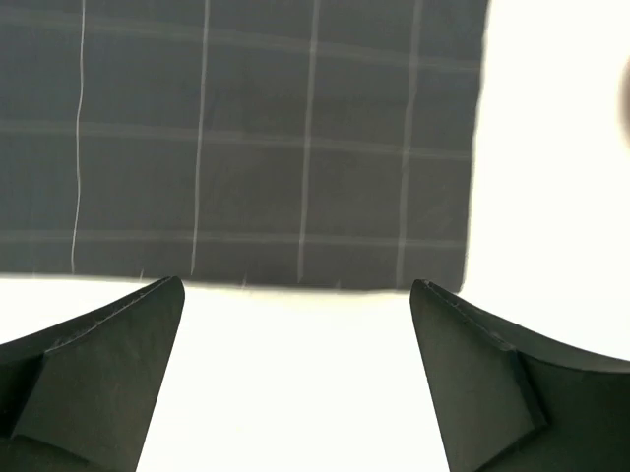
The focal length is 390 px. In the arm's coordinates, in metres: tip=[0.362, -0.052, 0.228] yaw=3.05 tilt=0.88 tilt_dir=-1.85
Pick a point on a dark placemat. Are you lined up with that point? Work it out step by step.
Dark placemat: pixel (237, 142)
Going straight down, the gripper lands at: (256, 256)
Error right in the picture ≈ -0.016 m
Error up in the picture ≈ 0.102 m
Picture right, in the arm's axes = (cos(yaw), sin(yaw)) = (cos(3.05), sin(3.05)) = (-0.996, 0.091)
Picture up, in the arm's axes = (-sin(yaw), cos(yaw)) = (-0.091, -0.996)
Move = error right × picture right + error up × picture up = -0.016 × (-0.996, 0.091) + 0.102 × (-0.091, -0.996) = (0.007, -0.103) m
Target = tip + move = (0.362, -0.052) + (0.007, -0.103) = (0.369, -0.155) m
Length of the move = √(0.007² + (-0.103)²) = 0.103 m
Lined up (within 0.02 m)? 0.103 ≥ 0.02, so no
